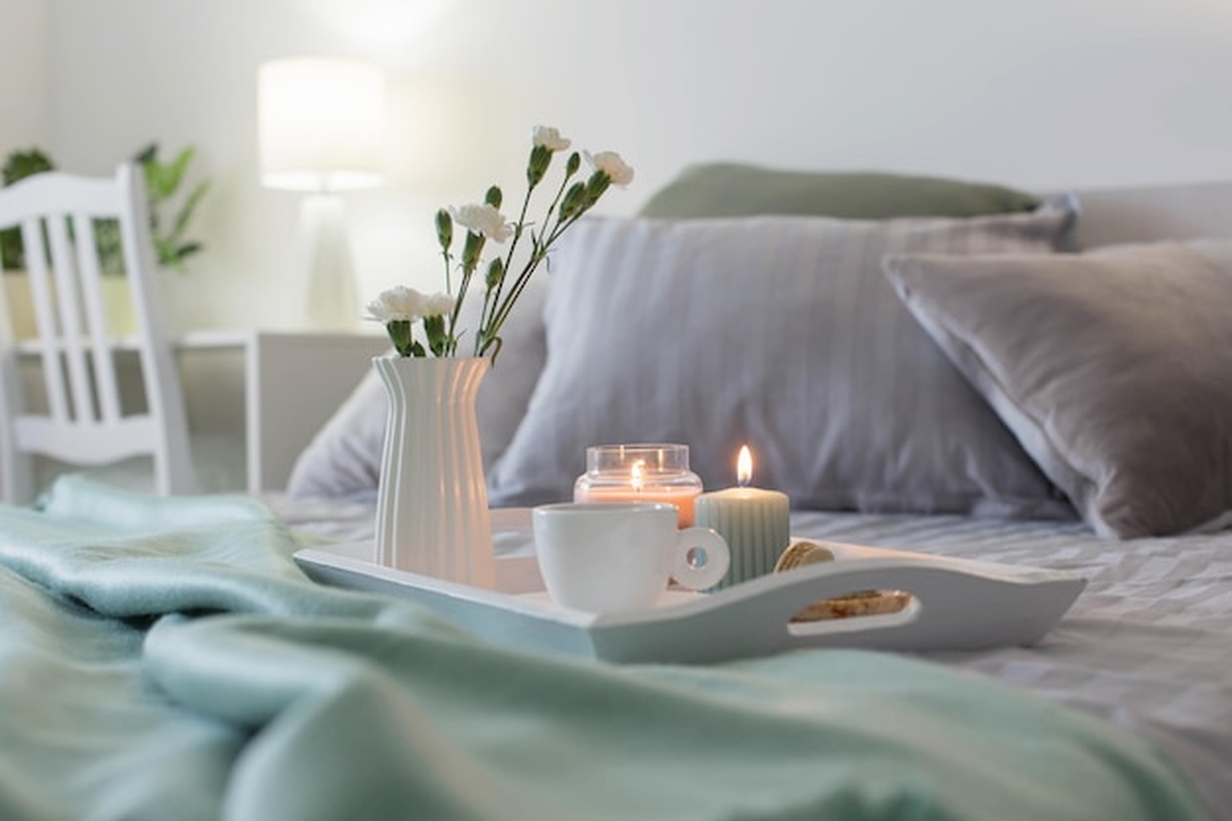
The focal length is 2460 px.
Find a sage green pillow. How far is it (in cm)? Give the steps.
Location: (825, 195)
Endpoints: (660, 191), (1038, 199)
Apparent size = sqrt((1038 - 660)**2 + (199 - 191)**2) = 378 px
Physical size ~ 41.7 cm
Depth = focal length * physical size / apparent size = 2460 * 41.7 / 378 = 271.4 cm
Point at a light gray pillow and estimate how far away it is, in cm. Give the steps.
Location: (772, 363)
Endpoints: (548, 343), (1071, 508)
Apparent size = sqrt((1071 - 548)**2 + (508 - 343)**2) = 548 px
Physical size ~ 52.2 cm
Depth = focal length * physical size / apparent size = 2460 * 52.2 / 548 = 234.3 cm
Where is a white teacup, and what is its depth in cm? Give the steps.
Location: (622, 554)
Endpoints: (536, 552), (729, 558)
Apparent size = sqrt((729 - 536)**2 + (558 - 552)**2) = 193 px
Physical size ~ 12.6 cm
Depth = focal length * physical size / apparent size = 2460 * 12.6 / 193 = 160.6 cm
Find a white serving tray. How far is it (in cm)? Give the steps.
Location: (739, 607)
Endpoints: (296, 560), (1069, 607)
Apparent size = sqrt((1069 - 296)**2 + (607 - 560)**2) = 774 px
Physical size ~ 48.1 cm
Depth = focal length * physical size / apparent size = 2460 * 48.1 / 774 = 152.9 cm
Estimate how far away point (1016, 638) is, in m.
1.567
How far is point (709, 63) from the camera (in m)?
3.093
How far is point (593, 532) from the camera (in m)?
1.596
